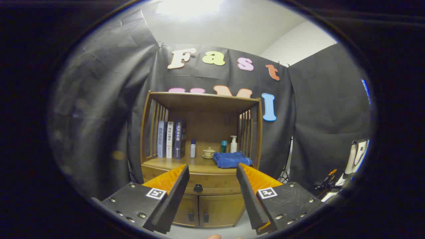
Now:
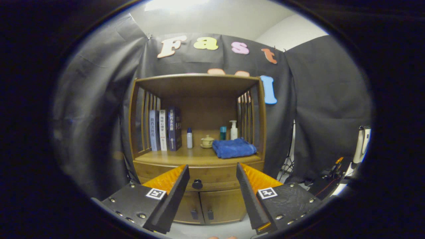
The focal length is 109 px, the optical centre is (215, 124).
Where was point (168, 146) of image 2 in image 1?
[173, 154]
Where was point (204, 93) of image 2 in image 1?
[210, 109]
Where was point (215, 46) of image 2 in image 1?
[222, 62]
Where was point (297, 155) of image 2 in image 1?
[292, 168]
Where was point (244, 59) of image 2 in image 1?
[248, 76]
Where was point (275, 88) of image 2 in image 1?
[275, 105]
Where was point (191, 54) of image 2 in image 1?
[199, 69]
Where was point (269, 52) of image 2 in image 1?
[273, 68]
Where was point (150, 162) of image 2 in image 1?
[156, 166]
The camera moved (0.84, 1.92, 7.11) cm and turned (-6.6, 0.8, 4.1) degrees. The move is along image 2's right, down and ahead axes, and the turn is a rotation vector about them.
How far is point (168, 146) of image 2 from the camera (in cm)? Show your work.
Match in image 1: (173, 154)
Lens distortion: too large to triangulate
Depth by eye ≈ 55.8 cm
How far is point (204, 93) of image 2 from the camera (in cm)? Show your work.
Match in image 1: (210, 109)
Lens distortion: too large to triangulate
Depth by eye ≈ 63.5 cm
